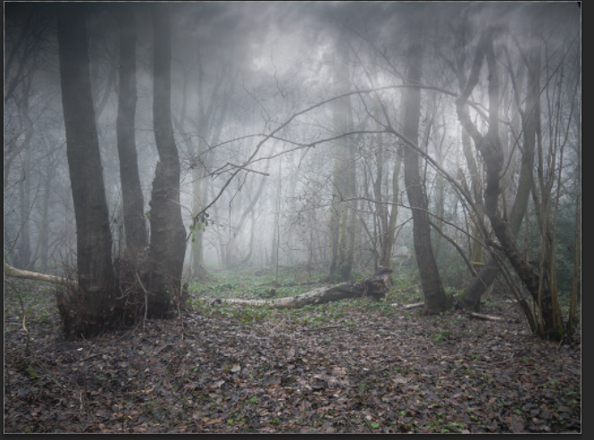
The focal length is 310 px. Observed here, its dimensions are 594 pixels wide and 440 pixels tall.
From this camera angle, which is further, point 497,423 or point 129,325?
point 129,325

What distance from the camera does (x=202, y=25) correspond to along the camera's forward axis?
13.3 feet

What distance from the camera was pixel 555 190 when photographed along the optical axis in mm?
3494

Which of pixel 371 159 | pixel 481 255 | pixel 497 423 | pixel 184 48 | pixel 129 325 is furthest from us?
pixel 371 159

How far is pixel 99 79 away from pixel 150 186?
6.34ft

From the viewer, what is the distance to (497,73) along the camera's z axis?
3.82 meters

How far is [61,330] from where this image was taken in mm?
3928

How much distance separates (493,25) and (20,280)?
29.8 ft

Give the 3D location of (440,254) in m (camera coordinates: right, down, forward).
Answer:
(4.15, 1.00, 8.85)

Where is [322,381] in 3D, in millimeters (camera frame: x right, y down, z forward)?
(250, 1561, 2965)

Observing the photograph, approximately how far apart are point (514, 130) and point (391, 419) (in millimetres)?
3443

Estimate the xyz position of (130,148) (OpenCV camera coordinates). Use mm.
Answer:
(-3234, -1391, 5977)

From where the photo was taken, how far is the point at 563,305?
5.16 meters

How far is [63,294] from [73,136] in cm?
205

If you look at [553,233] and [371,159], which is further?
[371,159]

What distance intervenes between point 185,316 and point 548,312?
15.4ft

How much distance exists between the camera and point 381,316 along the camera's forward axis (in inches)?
217

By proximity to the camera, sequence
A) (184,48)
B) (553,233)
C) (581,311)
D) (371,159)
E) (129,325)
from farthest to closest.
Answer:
(371,159), (184,48), (129,325), (553,233), (581,311)

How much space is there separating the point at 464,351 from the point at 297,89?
505 centimetres

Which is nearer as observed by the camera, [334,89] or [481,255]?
[481,255]

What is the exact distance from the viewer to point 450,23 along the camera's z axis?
157 inches

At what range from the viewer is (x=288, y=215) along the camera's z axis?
12430mm

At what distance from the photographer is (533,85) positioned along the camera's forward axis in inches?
141
